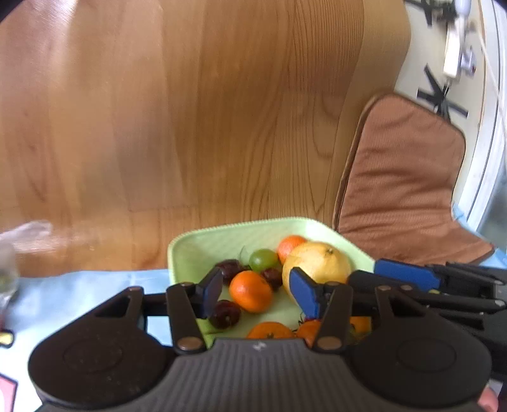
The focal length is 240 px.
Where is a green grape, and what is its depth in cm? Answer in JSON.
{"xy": [263, 258], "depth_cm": 24.2}
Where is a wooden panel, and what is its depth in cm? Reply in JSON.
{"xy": [190, 126], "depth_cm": 22.7}
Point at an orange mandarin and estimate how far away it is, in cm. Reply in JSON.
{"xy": [250, 291], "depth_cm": 18.7}
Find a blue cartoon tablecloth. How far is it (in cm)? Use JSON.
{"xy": [79, 292], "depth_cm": 19.0}
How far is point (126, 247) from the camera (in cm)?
26.1
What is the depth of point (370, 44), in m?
0.210
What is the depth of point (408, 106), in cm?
27.6
